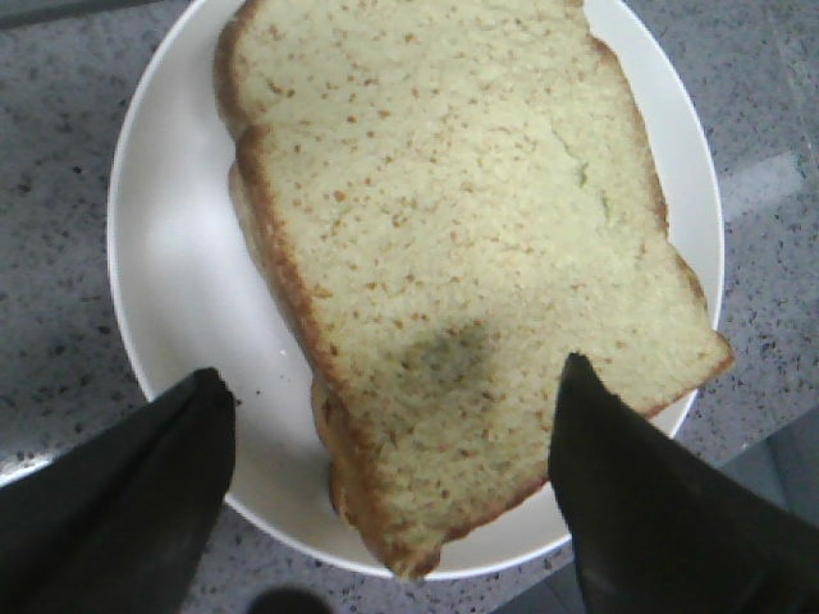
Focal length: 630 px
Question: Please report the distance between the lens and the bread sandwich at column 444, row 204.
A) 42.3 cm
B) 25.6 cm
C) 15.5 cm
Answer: C) 15.5 cm

